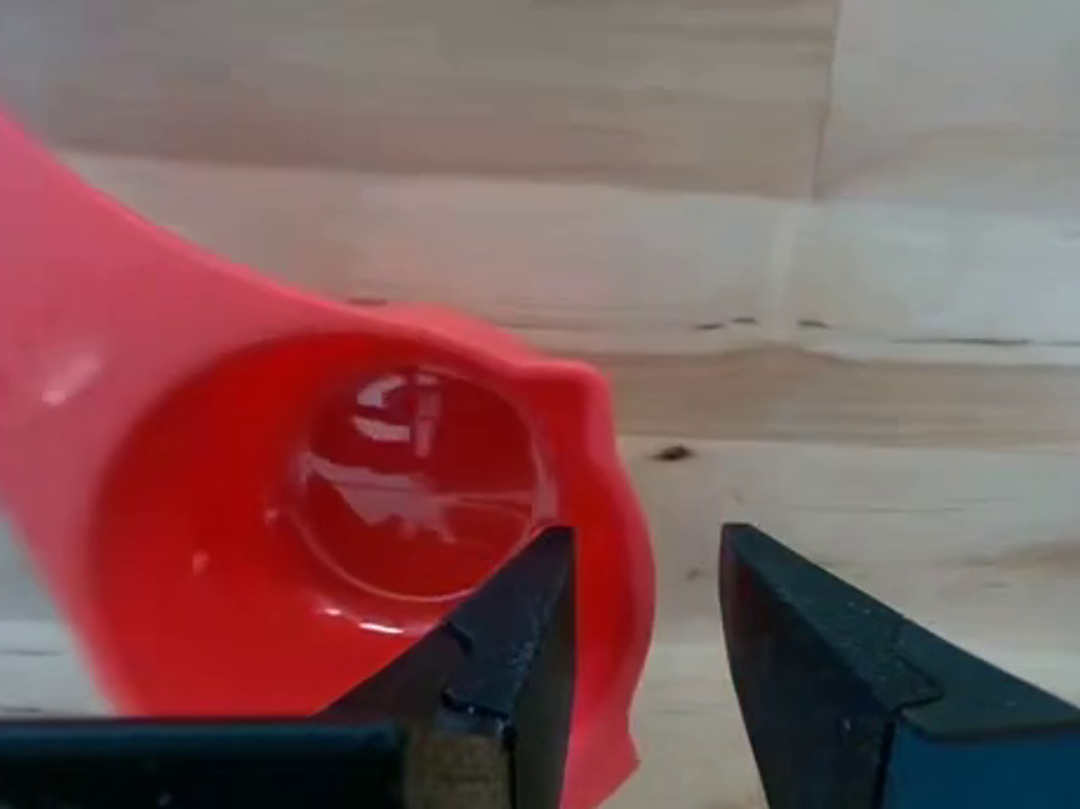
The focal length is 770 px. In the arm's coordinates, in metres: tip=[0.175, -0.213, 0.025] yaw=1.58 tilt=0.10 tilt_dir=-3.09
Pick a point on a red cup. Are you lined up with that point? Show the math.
Red cup: pixel (347, 530)
Going straight down, the gripper lands at: (641, 472)
Offset right in the picture ~ -0.054 m
Offset up in the picture ~ -0.008 m
Picture right, in the arm's axes = (cos(yaw), sin(yaw)) = (cos(1.58), sin(1.58)) = (-0.009, 1.000)
Picture up, in the arm's axes = (-sin(yaw), cos(yaw)) = (-1.000, -0.009)
Move = offset right * picture right + offset up * picture up = -0.054 * (-0.009, 1.000) + (-0.008) * (-1.000, -0.009) = (0.008, -0.054) m
Target = tip + move = (0.175, -0.213) + (0.008, -0.054) = (0.183, -0.267) m
Distance to move = sqrt(0.008**2 + (-0.054)**2) = 0.055 m
Lined up (within 0.02 m)? 0.055 >= 0.02, so no
